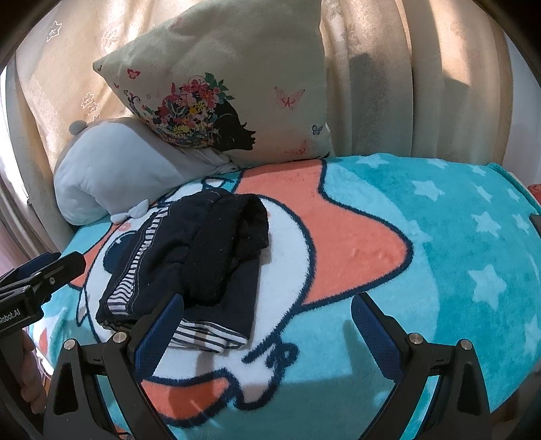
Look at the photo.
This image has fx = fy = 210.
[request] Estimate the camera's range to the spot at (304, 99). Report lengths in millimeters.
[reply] 237 mm
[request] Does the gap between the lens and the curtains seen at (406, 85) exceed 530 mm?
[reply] no
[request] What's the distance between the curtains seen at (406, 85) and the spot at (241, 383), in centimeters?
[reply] 45.8 cm
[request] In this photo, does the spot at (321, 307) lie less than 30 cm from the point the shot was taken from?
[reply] yes
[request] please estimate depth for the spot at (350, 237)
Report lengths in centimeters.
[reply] 20.3 cm
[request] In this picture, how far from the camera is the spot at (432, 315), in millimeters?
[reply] 120 mm
